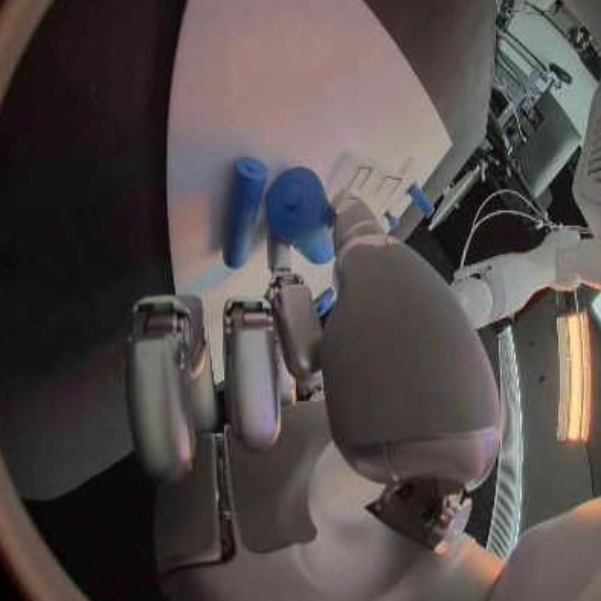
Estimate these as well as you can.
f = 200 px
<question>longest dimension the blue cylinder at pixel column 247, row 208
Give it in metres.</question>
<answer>My estimate is 0.047 m.</answer>
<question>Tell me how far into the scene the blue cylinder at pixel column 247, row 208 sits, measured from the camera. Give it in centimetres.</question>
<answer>The camera is 8.3 cm from the blue cylinder at pixel column 247, row 208.</answer>
